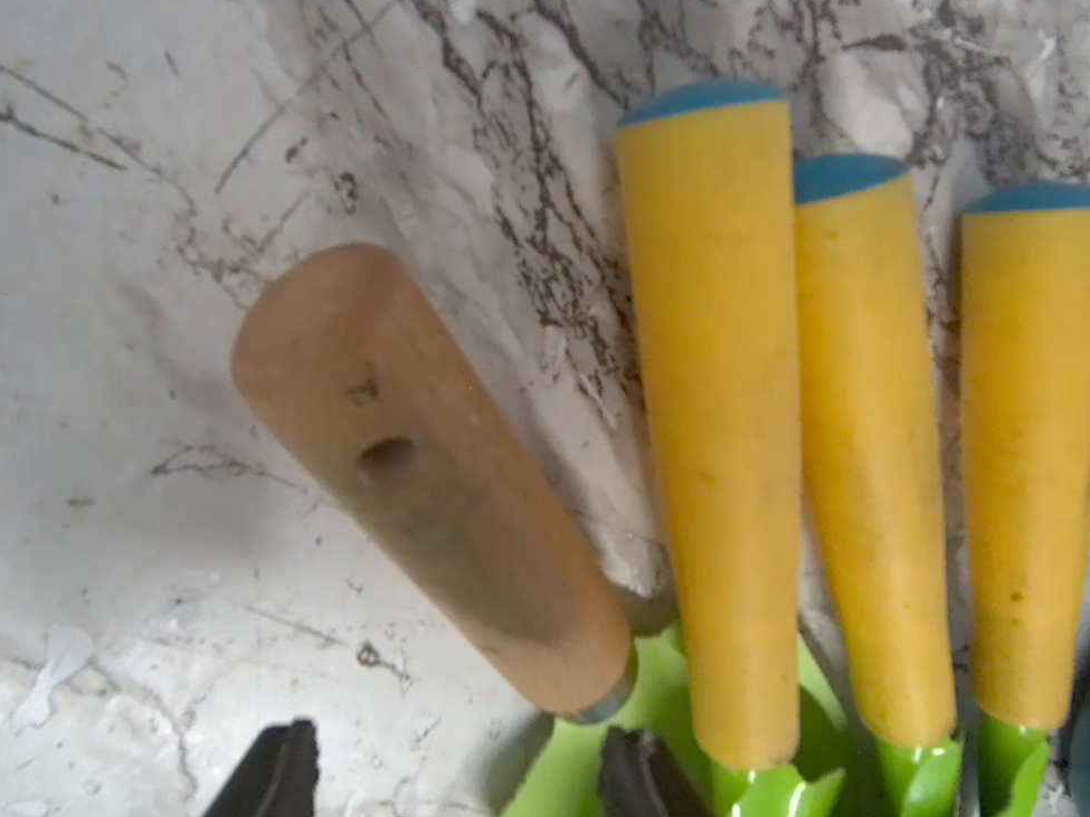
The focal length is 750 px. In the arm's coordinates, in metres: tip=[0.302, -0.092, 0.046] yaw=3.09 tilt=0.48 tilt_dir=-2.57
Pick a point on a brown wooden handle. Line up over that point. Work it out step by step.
Brown wooden handle: at (375, 398)
Spot straight below the gripper: (373, 618)
Error right in the picture ≈ -0.010 m
Error up in the picture ≈ 0.047 m
Picture right, in the arm's axes = (cos(yaw), sin(yaw)) = (cos(3.09), sin(3.09)) = (-0.999, 0.052)
Picture up, in the arm's axes = (-sin(yaw), cos(yaw)) = (-0.052, -0.999)
Move = error right × picture right + error up × picture up = -0.010 × (-0.999, 0.052) + 0.047 × (-0.052, -0.999) = (0.008, -0.047) m
Goal = tip + move = (0.302, -0.092) + (0.008, -0.047) = (0.310, -0.139) m
Length of the move = √(0.008² + (-0.047)²) = 0.048 m
Already lined up (within 0.02 m)? 0.048 ≥ 0.02, so no
